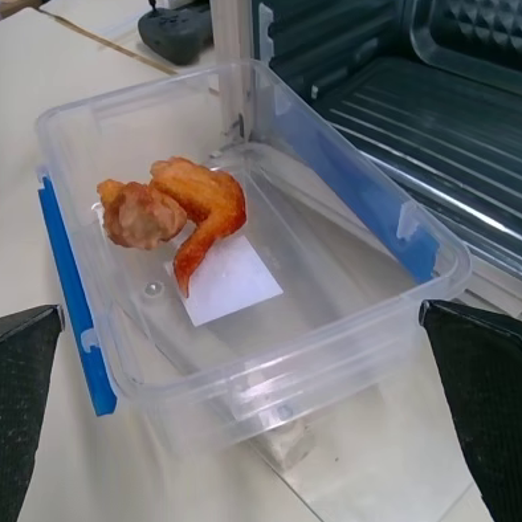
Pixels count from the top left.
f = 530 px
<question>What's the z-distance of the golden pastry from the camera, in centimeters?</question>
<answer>approximately 29.0 cm</answer>
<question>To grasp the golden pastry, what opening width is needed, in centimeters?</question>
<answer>approximately 4.7 cm</answer>
